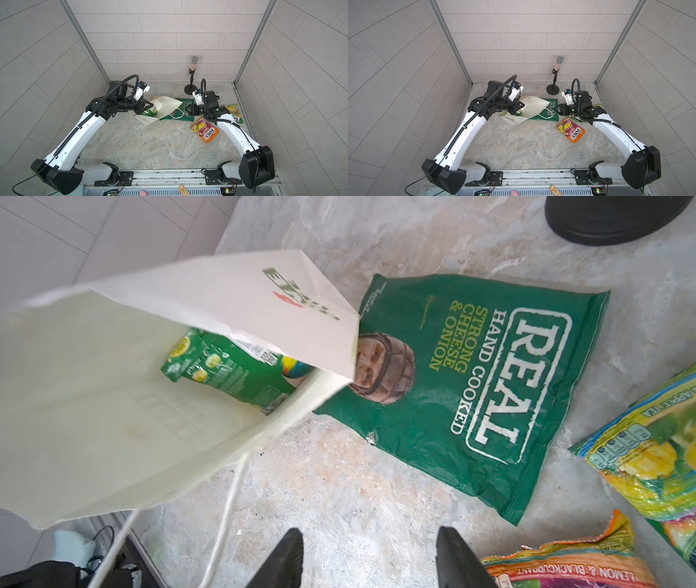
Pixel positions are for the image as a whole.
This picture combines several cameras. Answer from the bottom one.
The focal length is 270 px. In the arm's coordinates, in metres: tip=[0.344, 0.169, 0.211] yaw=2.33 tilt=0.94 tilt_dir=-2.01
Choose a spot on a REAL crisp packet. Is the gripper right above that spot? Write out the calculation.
REAL crisp packet: pixel (476, 388)
Where the gripper would land: (458, 518)
Offset right in the picture ≈ 0.035 m
Offset up in the picture ≈ 0.112 m
Picture right, in the arm's axes = (cos(yaw), sin(yaw)) = (cos(2.33), sin(2.33)) = (-0.688, 0.725)
Picture up, in the arm's axes = (-sin(yaw), cos(yaw)) = (-0.725, -0.688)
Move = offset right × picture right + offset up × picture up = 0.035 × (-0.688, 0.725) + 0.112 × (-0.725, -0.688) = (-0.105, -0.052) m
Goal = tip + move = (0.344, 0.169) + (-0.105, -0.052) = (0.239, 0.117) m
Distance to move = √((-0.105)² + (-0.052)²) = 0.117 m
Lined up (within 0.02 m)? 0.117 ≥ 0.02, so no
